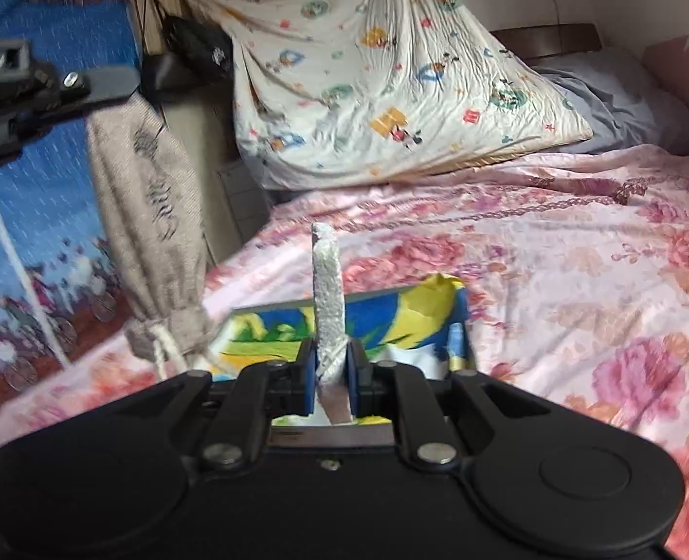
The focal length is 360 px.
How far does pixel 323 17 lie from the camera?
1374mm

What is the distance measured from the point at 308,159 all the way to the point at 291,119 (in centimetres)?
28.1

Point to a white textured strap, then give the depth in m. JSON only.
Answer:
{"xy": [328, 285], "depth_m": 0.134}

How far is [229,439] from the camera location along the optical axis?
0.06 metres

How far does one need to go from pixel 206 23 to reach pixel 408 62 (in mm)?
1009

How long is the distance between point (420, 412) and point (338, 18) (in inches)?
70.06

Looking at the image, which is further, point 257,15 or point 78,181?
point 257,15

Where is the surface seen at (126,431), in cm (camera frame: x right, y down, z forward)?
(-4.6, 3.1, 6.2)

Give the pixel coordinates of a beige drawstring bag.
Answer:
(150, 212)

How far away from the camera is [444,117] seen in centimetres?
99.5

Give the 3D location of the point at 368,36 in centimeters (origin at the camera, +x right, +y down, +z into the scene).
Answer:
(10.4, -104.1, 130.9)

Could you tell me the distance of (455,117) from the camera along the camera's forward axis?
0.98 metres

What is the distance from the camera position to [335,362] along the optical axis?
0.418ft

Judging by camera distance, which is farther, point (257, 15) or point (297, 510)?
point (257, 15)

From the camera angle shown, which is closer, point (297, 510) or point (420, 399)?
point (297, 510)

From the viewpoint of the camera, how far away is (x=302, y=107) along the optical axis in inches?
51.61

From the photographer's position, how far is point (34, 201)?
0.81 metres

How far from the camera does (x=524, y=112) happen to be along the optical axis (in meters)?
0.91

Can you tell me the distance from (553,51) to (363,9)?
90.8 centimetres

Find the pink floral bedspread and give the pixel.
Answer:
(554, 285)
